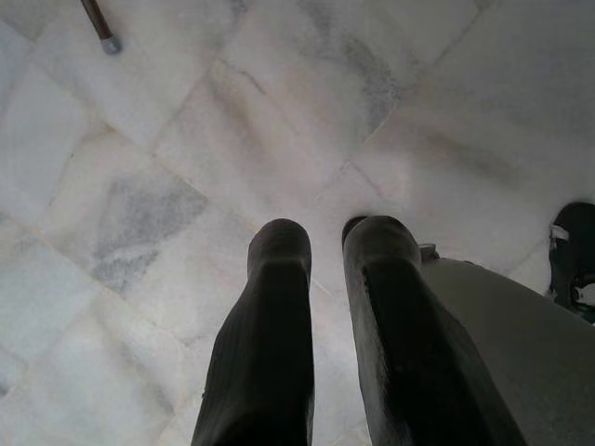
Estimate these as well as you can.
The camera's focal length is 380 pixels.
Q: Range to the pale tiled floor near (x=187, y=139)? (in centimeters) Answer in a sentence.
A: From the lens, the pale tiled floor near (x=187, y=139) is about 60.1 centimeters away.
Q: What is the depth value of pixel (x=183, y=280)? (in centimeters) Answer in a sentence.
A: Pixel (x=183, y=280) has a depth from the camera of 63.2 centimeters.
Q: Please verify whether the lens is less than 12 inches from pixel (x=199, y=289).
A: No
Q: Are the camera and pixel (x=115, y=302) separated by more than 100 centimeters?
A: No
